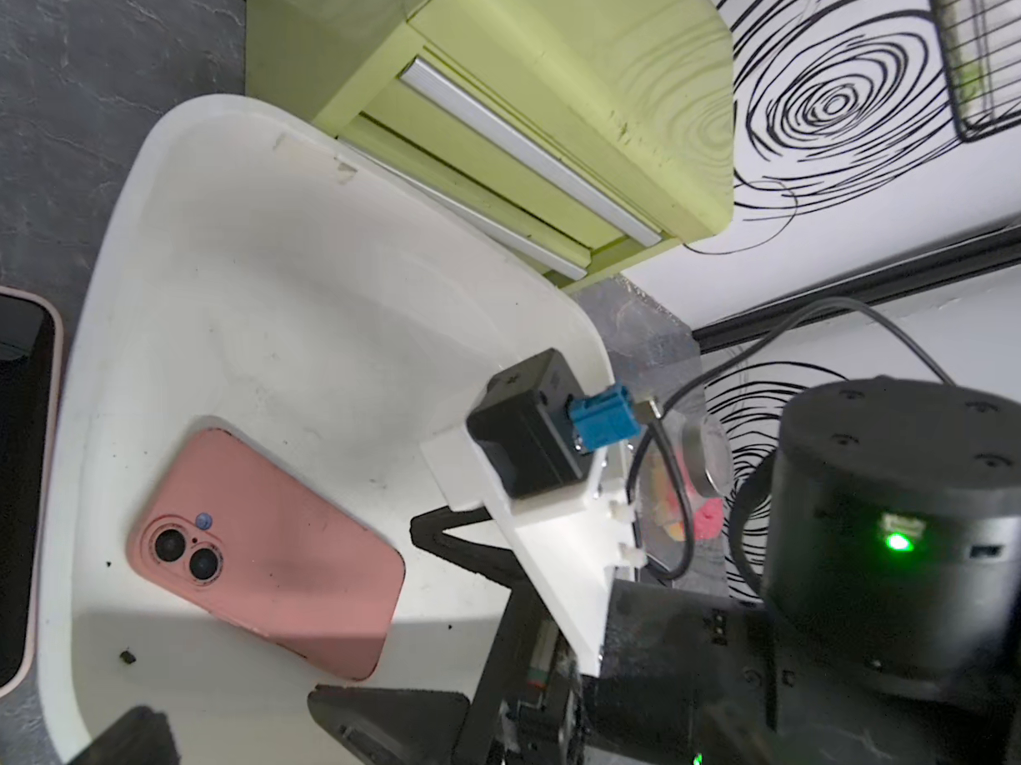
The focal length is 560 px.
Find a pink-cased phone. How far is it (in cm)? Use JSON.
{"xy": [238, 539], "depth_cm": 27.9}
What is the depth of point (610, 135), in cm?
29.2
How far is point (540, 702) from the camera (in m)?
0.178
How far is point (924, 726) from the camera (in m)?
0.139
